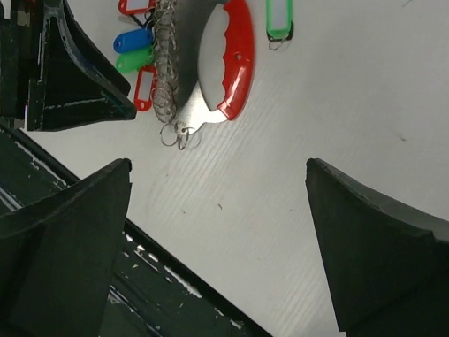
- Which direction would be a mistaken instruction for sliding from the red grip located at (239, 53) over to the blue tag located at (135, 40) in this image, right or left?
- right
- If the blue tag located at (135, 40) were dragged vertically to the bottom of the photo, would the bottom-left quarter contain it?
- yes
